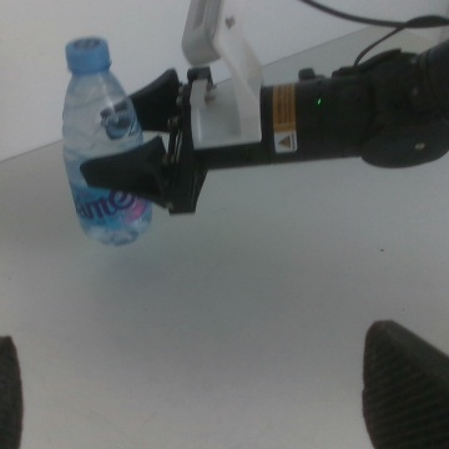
sideways and vertical correction to aim the gripper at the ribbed blue cap located at x=86, y=50? Answer: 6.6 centimetres to the left and 4.5 centimetres up to line up with the ribbed blue cap located at x=86, y=50.
Which side of the fingers is the bottle on, and how far over? Answer: My estimate is 5.9 centimetres to the left.
Along the approach direction, how far is the ribbed blue cap located at x=86, y=50 past the fingertips? Answer: Approx. 29.5 centimetres.
